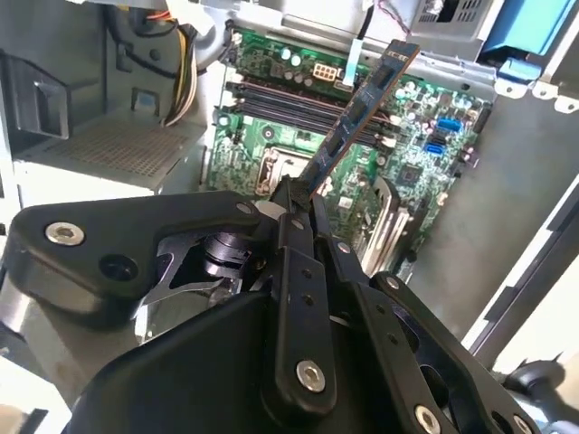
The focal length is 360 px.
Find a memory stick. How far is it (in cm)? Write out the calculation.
Pixel: (362, 108)
Endpoints: (307, 184), (407, 43)
Apparent size = √((407 − 307)² + (184 − 43)²) = 173 px
Physical size ≈ 6.8 cm
Depth = focal length × physical size ÷ apparent size = 360 × 6.8 ÷ 173 = 14.2 cm
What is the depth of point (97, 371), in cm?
6.0
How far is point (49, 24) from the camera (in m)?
0.220
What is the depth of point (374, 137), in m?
0.339
